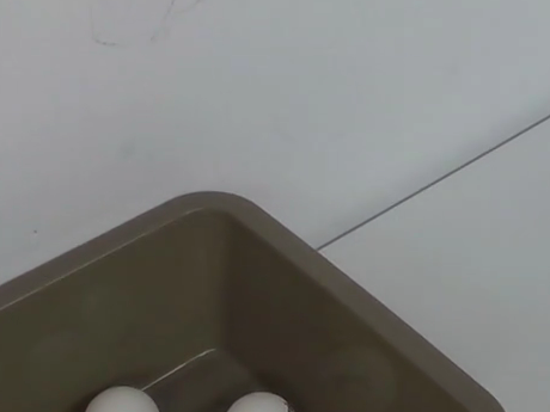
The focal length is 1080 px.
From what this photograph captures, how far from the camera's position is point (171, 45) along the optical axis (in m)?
0.52

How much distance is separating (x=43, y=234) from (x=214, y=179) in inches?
4.12

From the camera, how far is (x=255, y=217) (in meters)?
0.56

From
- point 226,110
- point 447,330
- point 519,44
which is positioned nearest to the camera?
point 226,110

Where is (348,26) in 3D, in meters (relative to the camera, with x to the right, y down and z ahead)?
(0.040, -0.096, 0.593)

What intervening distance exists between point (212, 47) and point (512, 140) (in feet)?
1.00

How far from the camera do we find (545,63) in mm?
753

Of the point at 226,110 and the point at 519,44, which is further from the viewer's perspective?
the point at 519,44

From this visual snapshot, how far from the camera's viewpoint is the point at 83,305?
20.82 inches

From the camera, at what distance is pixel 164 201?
1.865ft

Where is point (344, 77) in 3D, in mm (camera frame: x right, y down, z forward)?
(39, -72, 615)

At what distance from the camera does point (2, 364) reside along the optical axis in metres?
0.51

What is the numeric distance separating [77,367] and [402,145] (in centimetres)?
26.2

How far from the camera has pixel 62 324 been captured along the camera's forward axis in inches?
20.70

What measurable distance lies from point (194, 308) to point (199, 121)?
103 millimetres

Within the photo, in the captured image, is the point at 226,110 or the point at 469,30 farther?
the point at 469,30

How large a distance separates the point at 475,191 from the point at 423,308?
11.7cm

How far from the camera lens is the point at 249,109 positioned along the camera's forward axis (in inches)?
22.63

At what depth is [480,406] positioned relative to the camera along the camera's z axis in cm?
46.6

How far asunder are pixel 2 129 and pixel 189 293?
0.15 meters

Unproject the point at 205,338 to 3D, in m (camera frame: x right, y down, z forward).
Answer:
(-0.039, 0.074, 0.599)

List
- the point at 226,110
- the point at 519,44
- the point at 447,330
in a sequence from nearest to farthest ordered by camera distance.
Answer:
the point at 226,110 < the point at 447,330 < the point at 519,44

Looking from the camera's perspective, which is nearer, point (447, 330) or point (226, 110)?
point (226, 110)
